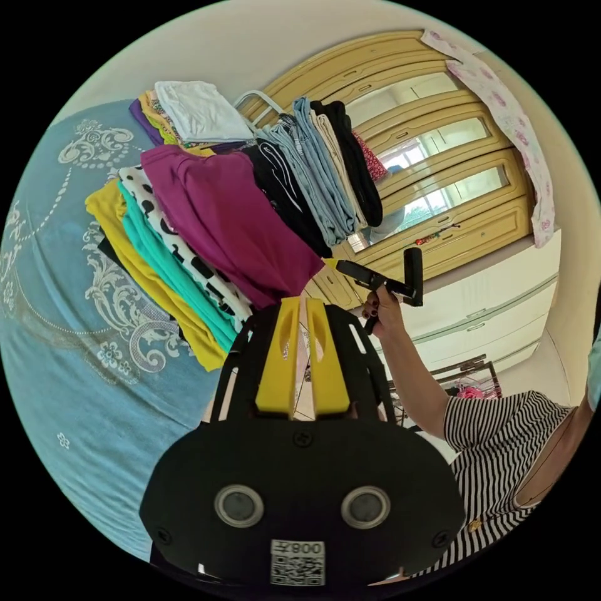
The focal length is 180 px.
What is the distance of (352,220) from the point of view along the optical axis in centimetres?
37.7

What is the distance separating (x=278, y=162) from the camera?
1.005 feet

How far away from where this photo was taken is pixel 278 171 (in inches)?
12.62

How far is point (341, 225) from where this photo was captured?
39.4cm

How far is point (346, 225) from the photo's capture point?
0.387m
